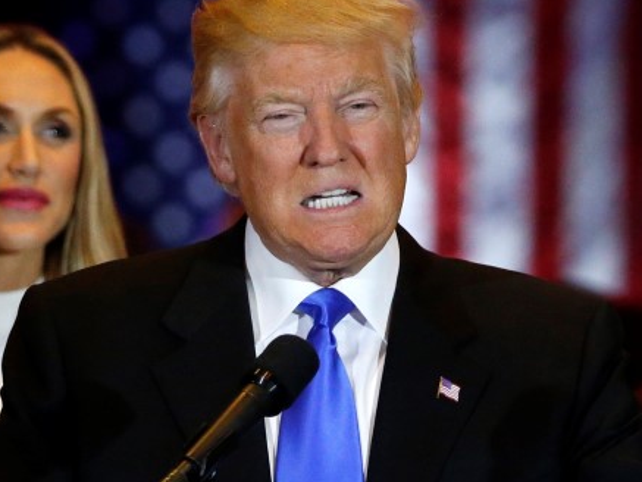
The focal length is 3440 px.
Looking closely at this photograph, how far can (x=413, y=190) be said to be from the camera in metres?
18.5

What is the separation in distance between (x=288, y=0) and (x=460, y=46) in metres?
13.3

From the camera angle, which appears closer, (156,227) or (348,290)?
(348,290)

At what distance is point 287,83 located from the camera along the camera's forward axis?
211 inches

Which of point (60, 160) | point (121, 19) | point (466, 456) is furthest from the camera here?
point (121, 19)

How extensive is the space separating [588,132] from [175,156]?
2.35m

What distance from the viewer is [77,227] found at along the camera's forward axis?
7718 millimetres

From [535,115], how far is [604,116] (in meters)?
0.38

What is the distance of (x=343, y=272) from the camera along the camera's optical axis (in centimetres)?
537

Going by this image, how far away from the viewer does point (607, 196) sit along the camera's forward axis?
60.8ft

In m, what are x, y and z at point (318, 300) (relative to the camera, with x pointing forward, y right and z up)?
(5.22, 0.00, -0.09)

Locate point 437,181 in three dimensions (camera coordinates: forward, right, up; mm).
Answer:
(18493, 625, 320)

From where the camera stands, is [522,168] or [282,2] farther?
[522,168]

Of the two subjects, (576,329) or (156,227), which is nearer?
(576,329)

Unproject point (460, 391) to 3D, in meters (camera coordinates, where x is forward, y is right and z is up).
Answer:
(5.16, 0.21, -0.23)

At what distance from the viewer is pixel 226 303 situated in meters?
5.35

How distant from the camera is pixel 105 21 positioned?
702 inches

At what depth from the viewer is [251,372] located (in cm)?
429

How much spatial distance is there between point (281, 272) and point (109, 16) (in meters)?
12.5

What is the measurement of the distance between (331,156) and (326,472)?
532 millimetres

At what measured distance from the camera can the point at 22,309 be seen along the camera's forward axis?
17.9 ft

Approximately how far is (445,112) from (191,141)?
153cm

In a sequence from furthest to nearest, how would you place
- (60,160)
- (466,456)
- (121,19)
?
(121,19) → (60,160) → (466,456)
